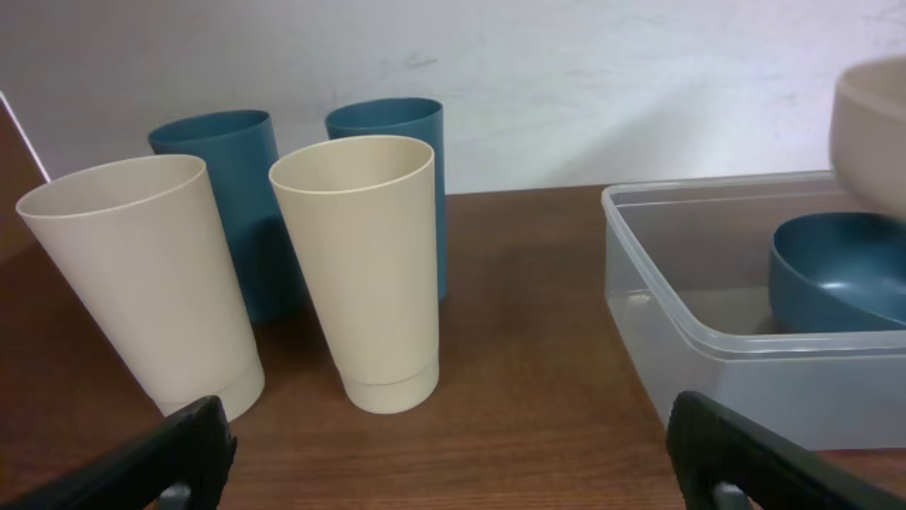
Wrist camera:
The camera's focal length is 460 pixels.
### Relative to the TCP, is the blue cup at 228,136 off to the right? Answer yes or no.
no

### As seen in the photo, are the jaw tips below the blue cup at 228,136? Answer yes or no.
Yes.

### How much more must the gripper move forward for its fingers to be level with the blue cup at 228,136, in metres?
Close to 0.257 m.

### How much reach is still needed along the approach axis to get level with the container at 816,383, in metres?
Estimated 0.103 m.

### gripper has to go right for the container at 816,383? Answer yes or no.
yes

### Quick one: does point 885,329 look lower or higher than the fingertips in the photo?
Point 885,329 is higher in the photo.

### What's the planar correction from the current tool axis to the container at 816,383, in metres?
Shift 0.179 m to the right and 0.083 m down.

